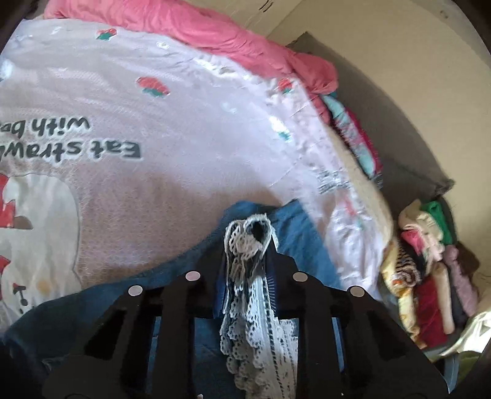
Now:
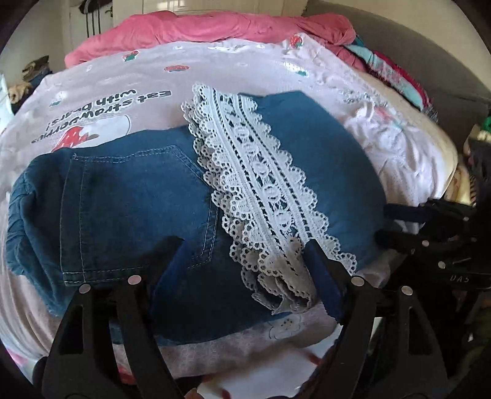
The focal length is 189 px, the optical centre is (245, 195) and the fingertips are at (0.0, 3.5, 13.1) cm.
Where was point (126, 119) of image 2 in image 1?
[69, 196]
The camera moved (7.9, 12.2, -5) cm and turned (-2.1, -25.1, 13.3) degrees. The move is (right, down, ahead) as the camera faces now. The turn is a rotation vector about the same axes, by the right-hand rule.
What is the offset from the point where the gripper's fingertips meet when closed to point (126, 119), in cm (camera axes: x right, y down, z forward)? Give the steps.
Match in image 1: (69, 196)
Lens distortion: too large to triangulate
Estimated depth ≈ 19.4 cm
Right of the camera ≈ -15.3 cm
Down from the camera ≈ -9.7 cm
From the fingertips = (right, down, depth) − fingertips = (-15.3, -9.7, 19.4) − (0.0, 3.5, 13.1) = (-15.3, -13.2, 6.3) cm
Between the fingers? no
